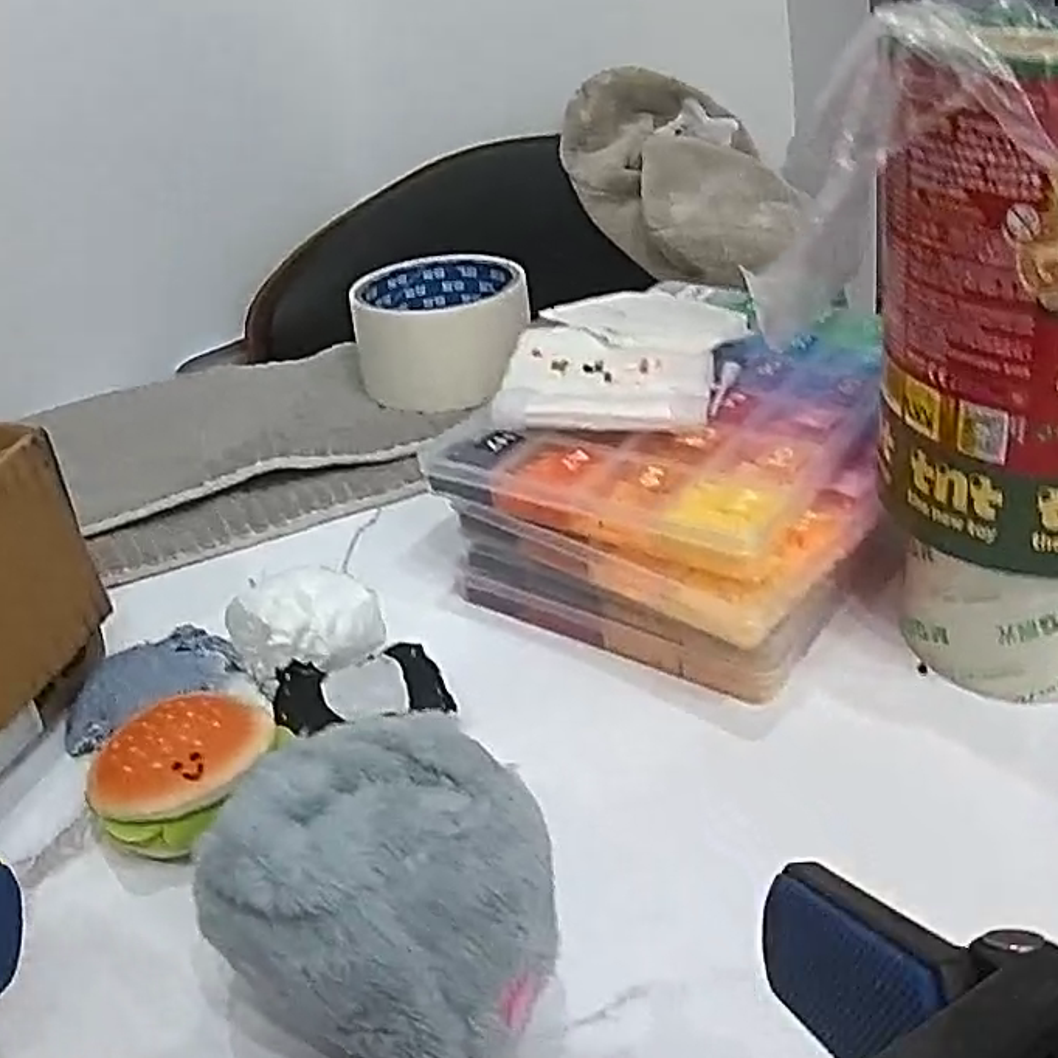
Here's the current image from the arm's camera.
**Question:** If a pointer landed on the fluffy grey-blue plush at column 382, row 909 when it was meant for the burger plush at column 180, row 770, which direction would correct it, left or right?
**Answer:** left

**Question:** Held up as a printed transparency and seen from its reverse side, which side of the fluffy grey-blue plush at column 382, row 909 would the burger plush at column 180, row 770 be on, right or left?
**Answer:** right

